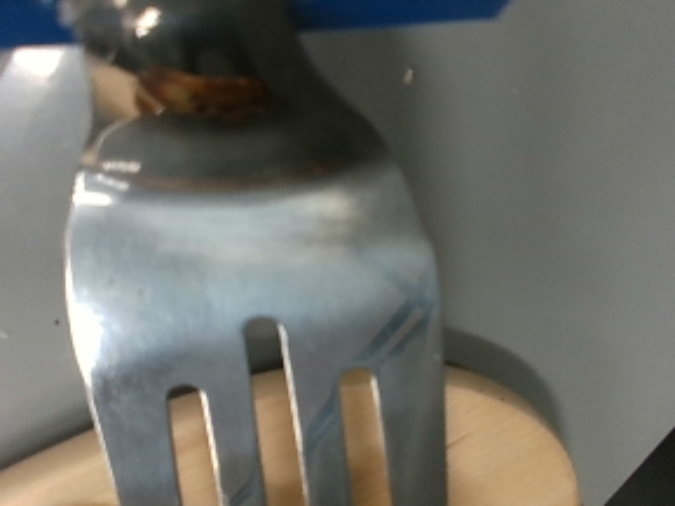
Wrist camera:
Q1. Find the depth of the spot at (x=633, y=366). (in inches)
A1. Roughly 6.8 in from the viewpoint.

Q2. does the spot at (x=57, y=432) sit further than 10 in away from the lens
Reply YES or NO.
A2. NO

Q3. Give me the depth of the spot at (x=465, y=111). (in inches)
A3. Estimated at 5.2 in.

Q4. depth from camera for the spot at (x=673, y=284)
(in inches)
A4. Approximately 6.4 in.

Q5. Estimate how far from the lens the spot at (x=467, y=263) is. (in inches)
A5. Depth: 5.8 in.

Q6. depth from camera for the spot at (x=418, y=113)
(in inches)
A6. Around 5.1 in.

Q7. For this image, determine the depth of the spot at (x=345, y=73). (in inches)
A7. Somewhere near 4.9 in.

